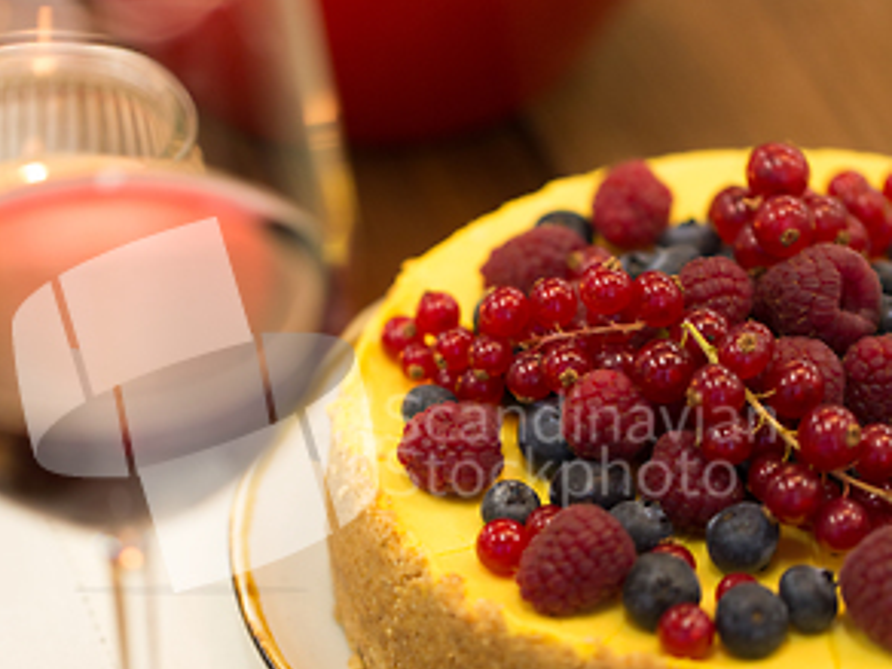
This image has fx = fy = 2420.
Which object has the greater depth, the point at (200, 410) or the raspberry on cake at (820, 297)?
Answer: raspberry on cake at (820, 297)
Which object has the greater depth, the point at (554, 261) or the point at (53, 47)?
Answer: point at (554, 261)
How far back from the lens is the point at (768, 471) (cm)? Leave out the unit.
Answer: 51.4
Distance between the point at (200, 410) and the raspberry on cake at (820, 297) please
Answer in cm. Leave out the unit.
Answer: 18.7
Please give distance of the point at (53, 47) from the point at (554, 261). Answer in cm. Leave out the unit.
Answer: 15.6
